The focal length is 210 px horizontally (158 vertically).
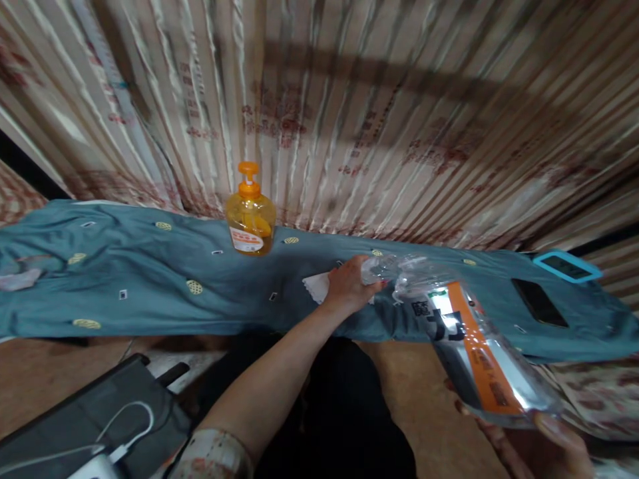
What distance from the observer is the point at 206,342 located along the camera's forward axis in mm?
724

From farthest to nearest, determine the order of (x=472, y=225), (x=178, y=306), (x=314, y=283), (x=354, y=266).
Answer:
(x=472, y=225), (x=314, y=283), (x=178, y=306), (x=354, y=266)

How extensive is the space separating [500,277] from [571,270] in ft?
0.883

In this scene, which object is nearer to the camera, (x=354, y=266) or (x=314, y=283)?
(x=354, y=266)

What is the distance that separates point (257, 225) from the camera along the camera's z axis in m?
0.453

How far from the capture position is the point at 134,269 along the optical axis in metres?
0.415

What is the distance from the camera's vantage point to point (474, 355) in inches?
8.67

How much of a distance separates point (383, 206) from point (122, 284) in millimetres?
902

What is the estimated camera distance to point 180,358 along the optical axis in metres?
0.663

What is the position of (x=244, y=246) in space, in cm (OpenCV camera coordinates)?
(-16.9, 2.0, 47.3)

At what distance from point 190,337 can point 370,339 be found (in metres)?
0.667

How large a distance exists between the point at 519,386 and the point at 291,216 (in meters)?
0.930

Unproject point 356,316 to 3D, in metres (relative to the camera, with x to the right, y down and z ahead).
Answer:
(0.076, 0.212, 0.435)

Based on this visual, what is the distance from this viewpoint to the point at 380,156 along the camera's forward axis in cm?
76.9

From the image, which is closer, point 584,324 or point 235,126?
point 584,324

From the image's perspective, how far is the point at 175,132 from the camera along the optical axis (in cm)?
77.0

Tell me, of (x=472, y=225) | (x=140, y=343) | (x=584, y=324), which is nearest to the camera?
(x=584, y=324)

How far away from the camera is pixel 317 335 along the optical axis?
0.874 ft

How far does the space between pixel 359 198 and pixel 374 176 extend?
127 millimetres

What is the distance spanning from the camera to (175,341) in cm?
70.5

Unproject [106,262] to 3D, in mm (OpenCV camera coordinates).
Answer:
(-431, 62, 420)

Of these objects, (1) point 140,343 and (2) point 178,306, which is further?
(1) point 140,343

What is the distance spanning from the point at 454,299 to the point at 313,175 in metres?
0.748
